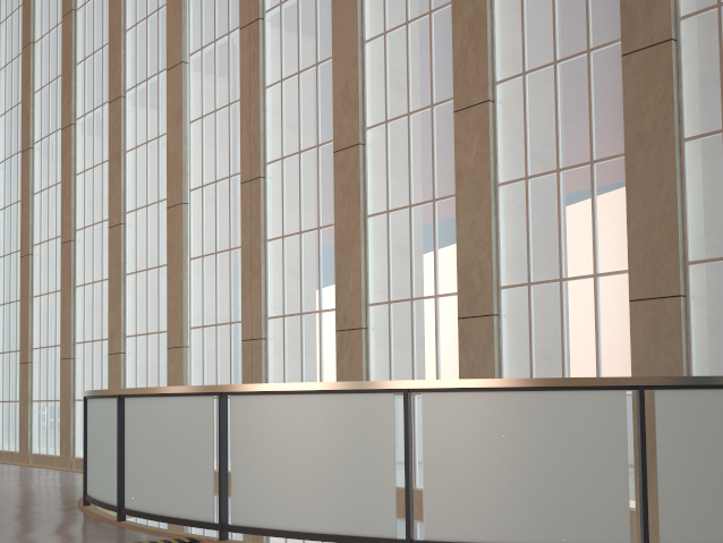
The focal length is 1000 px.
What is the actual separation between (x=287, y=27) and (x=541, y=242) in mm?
8608

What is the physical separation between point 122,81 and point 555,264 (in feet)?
52.1

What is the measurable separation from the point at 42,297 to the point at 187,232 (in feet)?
30.1

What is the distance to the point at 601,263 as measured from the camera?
15.0 metres

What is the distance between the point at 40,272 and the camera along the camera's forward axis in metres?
31.3

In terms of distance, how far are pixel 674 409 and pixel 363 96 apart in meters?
11.3

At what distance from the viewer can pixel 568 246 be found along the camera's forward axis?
50.8ft

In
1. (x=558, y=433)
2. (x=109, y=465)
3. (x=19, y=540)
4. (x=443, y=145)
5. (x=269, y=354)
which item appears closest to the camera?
(x=558, y=433)

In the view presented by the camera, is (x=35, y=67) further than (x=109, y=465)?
Yes

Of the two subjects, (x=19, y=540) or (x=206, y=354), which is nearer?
(x=19, y=540)

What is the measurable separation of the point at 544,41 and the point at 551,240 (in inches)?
123

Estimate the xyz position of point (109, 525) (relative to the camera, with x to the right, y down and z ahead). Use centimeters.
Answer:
(-325, 327, 1256)

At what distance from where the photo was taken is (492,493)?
9549 millimetres

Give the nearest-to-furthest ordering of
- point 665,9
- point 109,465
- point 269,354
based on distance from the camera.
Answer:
point 109,465 < point 665,9 < point 269,354

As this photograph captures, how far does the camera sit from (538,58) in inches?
639

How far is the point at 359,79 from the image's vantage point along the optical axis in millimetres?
19414

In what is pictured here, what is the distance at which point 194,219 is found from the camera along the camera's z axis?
24101 millimetres

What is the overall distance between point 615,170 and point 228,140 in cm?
1072

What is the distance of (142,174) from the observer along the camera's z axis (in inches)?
1037

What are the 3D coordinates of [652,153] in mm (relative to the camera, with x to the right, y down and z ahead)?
(3981, -1604, 14332)

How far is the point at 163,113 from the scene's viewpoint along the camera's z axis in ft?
84.1

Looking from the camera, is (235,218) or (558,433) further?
(235,218)

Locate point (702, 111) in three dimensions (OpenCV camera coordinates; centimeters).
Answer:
(452, -211, 1397)
